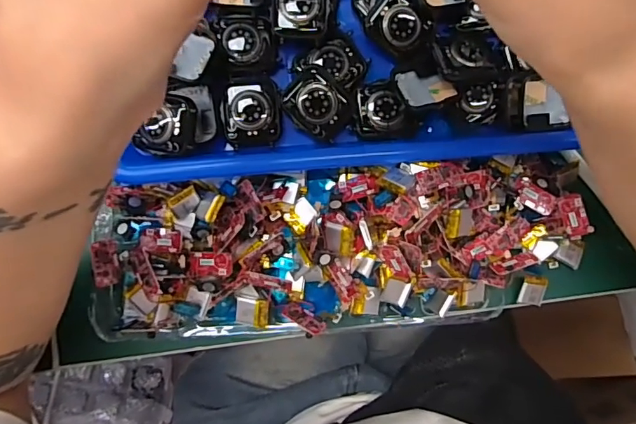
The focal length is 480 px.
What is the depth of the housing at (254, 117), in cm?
30.5
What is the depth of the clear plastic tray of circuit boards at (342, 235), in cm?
30.6
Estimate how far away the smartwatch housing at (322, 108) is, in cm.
30.2
